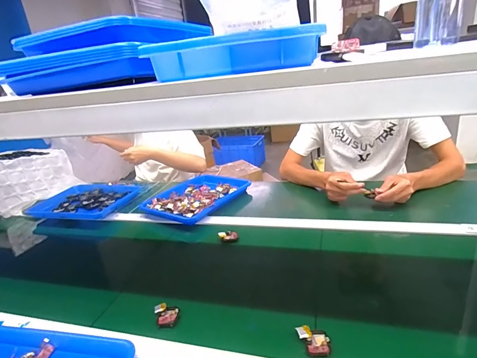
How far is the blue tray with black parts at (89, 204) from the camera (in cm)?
115.2
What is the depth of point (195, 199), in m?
1.048
